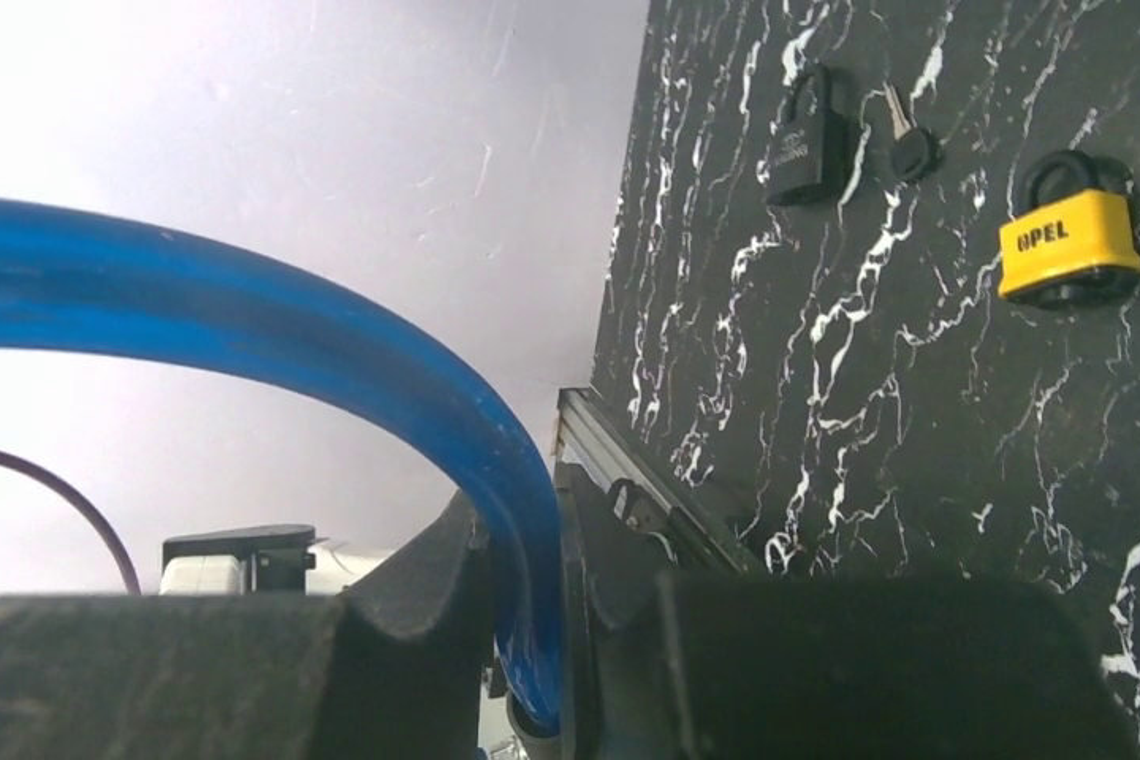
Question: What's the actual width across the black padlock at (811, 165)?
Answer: Just about 0.045 m.

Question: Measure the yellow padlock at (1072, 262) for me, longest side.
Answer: 0.067 m, roughly.

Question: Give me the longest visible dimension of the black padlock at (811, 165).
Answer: I'd put the black padlock at (811, 165) at 0.092 m.

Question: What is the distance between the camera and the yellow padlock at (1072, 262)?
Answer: I'd say 0.281 m.

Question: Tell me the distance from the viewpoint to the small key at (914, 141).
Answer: About 0.384 m.

